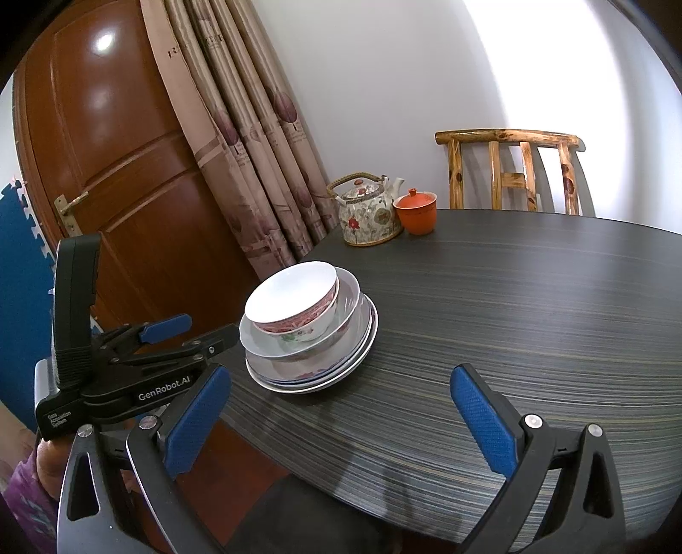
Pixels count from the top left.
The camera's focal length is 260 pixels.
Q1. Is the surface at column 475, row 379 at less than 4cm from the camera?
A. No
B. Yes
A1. A. No

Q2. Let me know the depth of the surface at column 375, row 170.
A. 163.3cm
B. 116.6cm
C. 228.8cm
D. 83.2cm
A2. D. 83.2cm

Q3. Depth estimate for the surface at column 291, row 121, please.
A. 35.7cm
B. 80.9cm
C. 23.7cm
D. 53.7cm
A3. B. 80.9cm

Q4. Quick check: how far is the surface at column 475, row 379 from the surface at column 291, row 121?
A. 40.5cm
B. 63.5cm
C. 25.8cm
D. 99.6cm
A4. D. 99.6cm

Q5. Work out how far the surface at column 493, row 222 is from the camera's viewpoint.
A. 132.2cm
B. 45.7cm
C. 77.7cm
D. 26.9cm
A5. B. 45.7cm

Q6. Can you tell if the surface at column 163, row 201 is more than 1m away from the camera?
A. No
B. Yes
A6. A. No

